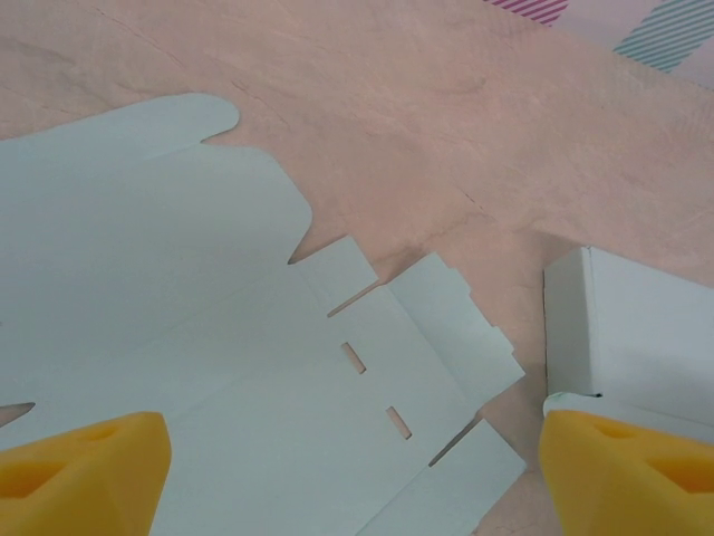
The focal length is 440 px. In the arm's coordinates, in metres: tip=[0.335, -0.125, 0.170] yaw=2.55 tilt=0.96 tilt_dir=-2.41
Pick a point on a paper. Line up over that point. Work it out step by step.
Paper: at (154, 296)
Spot straight below the gripper: (254, 465)
Gap right in the image ≈ -0.062 m
Gap up in the image ≈ 0.083 m
Image right, in the arm's axes = (cos(yaw), sin(yaw)) = (cos(2.55), sin(2.55)) = (-0.830, 0.558)
Image up, in the arm's axes = (-sin(yaw), cos(yaw)) = (-0.558, -0.830)
Move = gap right · image right + gap up · image up = -0.062 · (-0.830, 0.558) + 0.083 · (-0.558, -0.830) = (0.005, -0.103) m
Goal = tip + move = (0.335, -0.125) + (0.005, -0.103) = (0.340, -0.228) m
Distance to move = √(0.005² + (-0.103)²) = 0.103 m
Lined up to begin with (within 0.02 m)? 0.103 ≥ 0.02, so no
